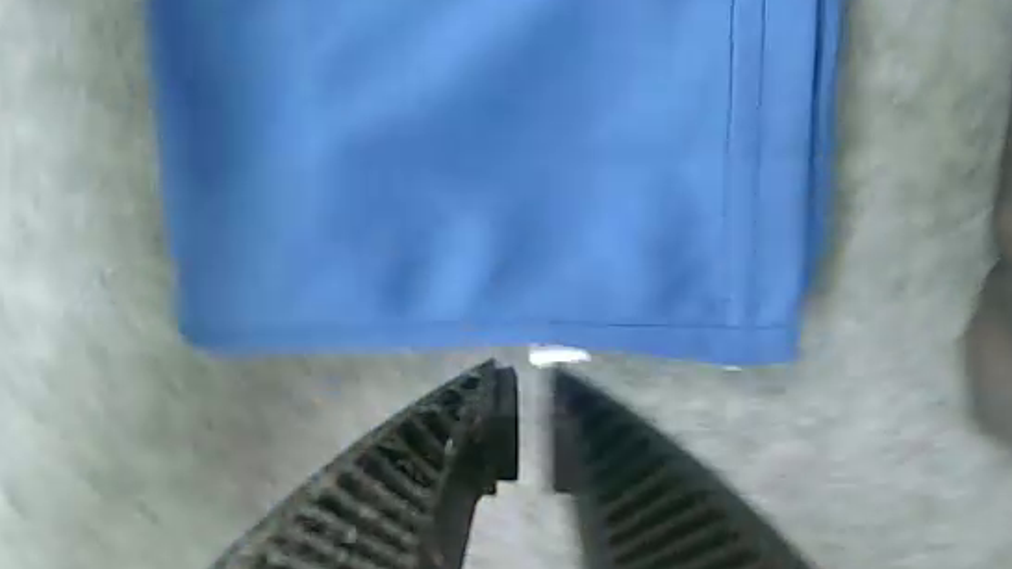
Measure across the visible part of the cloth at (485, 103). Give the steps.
Actual size ≈ 17.8 cm
Edges: (156, 103), (831, 103)
Size in pixels = 831 - 156 = 675 px
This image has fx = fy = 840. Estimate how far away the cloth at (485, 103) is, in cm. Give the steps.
Distance from the camera = focal length · actual size / size in pixels = 840 · 17.8 / 675 = 22.2 cm
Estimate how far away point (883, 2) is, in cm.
21.3
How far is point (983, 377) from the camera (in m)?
0.202
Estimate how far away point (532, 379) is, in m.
0.236
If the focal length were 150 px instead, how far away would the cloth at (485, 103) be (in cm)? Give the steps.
Distance from the camera = focal length · actual size / size in pixels = 150 · 17.8 / 675 = 4.0 cm
